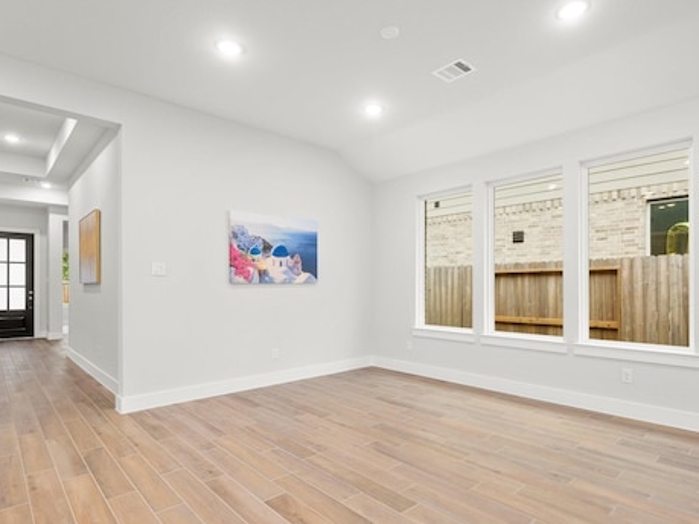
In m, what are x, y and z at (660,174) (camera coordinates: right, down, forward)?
(3.06, -0.86, 4.11)

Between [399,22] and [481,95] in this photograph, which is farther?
[481,95]

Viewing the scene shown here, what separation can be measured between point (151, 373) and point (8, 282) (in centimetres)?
745

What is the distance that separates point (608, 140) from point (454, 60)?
1.65 m

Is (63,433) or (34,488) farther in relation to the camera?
(63,433)

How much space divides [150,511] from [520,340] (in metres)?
3.54

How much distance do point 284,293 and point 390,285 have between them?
1527mm

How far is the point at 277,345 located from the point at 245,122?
2.46 meters

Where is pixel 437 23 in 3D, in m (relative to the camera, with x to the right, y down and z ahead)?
(0.60, -1.59, 2.91)

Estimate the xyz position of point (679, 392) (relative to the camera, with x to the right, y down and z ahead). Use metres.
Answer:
(2.64, 1.04, 3.24)

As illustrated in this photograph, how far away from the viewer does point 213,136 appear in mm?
4530

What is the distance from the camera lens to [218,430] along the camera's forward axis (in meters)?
3.34

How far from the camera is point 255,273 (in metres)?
4.74

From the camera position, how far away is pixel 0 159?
6686 mm

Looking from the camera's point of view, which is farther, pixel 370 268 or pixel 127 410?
pixel 370 268

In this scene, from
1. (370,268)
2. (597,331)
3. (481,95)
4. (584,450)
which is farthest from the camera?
(370,268)

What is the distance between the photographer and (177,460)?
2773 mm

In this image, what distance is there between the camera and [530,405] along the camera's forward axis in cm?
387

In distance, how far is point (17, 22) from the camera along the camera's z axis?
303 cm

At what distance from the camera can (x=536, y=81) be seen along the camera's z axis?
11.9 ft

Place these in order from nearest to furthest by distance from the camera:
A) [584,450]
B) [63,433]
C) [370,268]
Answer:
1. [584,450]
2. [63,433]
3. [370,268]

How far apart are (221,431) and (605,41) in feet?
13.3

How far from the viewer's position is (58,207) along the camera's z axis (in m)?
9.06
